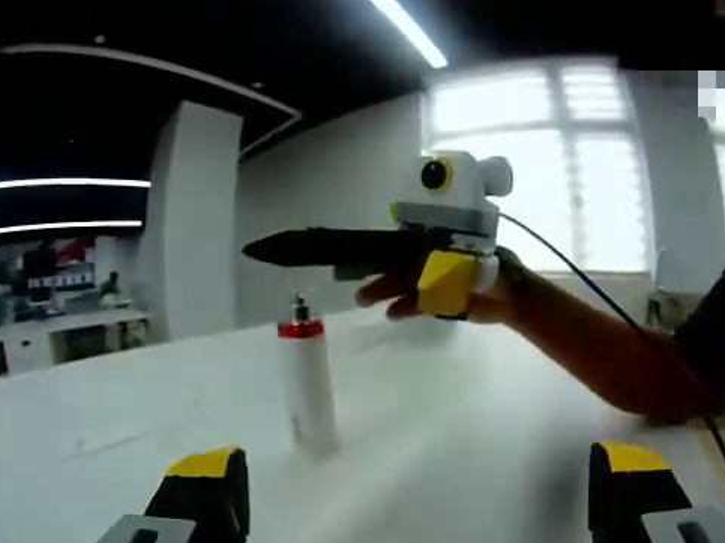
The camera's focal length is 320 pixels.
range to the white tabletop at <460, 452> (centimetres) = 26
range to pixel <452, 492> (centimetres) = 20
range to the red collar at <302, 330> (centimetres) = 28
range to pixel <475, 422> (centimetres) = 32
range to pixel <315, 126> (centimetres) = 324
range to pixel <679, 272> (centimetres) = 133
